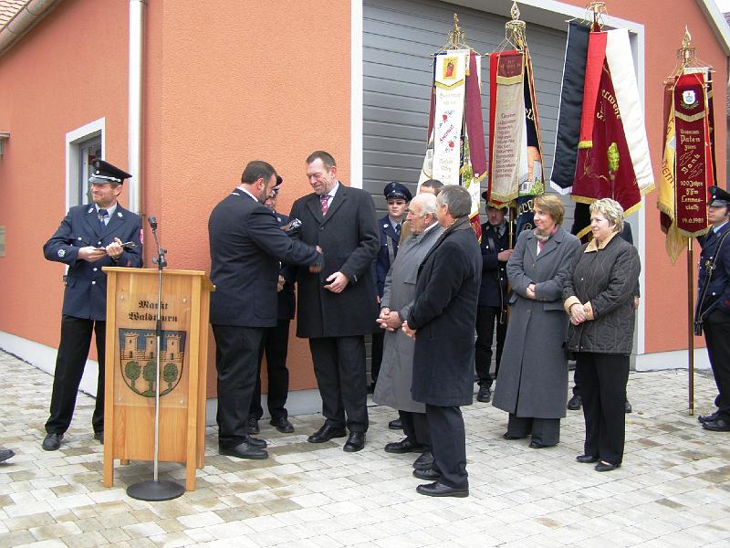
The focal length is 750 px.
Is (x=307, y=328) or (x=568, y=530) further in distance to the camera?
(x=307, y=328)

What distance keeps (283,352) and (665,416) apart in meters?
3.52

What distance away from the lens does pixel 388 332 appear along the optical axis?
525 centimetres

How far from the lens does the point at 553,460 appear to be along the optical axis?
5344mm

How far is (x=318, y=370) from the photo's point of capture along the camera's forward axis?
5.62 metres

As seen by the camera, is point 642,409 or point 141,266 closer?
point 141,266

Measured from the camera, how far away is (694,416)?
22.5ft

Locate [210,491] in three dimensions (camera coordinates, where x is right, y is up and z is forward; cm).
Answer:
(-91, -127, 441)

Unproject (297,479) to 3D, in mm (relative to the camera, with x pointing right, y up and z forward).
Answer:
(-424, -1284, 4703)

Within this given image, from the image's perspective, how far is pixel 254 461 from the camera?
5.06m

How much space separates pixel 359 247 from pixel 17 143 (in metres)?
5.92

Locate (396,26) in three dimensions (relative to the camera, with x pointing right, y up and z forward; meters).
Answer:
(0.31, 2.45, 7.46)

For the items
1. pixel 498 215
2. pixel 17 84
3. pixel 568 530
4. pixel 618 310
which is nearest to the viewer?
pixel 568 530

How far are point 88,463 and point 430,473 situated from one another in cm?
221

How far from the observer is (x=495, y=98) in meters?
6.88

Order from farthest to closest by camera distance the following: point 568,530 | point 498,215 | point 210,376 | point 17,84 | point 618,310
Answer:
point 17,84, point 498,215, point 210,376, point 618,310, point 568,530

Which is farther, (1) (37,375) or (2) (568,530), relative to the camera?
(1) (37,375)

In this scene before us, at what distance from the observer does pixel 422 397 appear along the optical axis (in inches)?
175

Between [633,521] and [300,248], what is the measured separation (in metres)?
2.62

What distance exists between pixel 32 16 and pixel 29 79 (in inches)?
33.7

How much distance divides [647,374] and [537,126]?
3.78m

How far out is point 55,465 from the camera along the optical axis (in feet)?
15.9

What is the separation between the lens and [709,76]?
7.04 m
